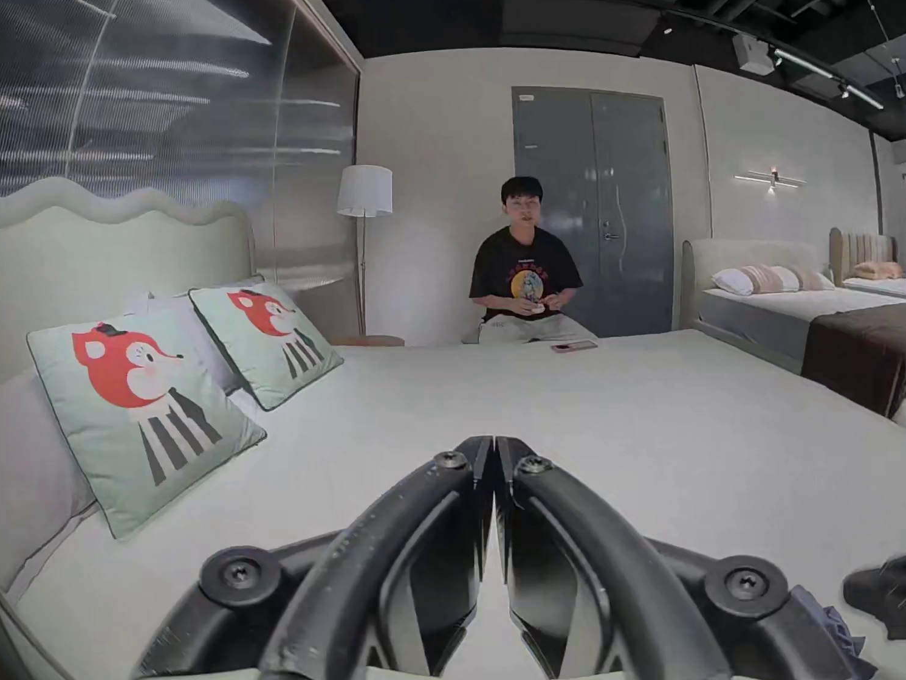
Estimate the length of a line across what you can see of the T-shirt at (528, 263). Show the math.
Real size ≈ 50.5 cm
Opposite edges: (475, 261), (575, 266)
Size in the image = √((575 − 475)² + (266 − 261)²) = 100 px
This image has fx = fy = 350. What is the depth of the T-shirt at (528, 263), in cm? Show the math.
Distance from the camera = focal length × real size / size in the image = 350 × 50.5 / 100 = 176.8 cm
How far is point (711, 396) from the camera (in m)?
0.739
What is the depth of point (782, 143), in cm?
280.2
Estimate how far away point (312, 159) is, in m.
1.977
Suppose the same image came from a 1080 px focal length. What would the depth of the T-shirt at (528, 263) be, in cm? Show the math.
Distance from the camera = focal length × real size / size in the image = 1080 × 50.5 / 100 = 545.4 cm
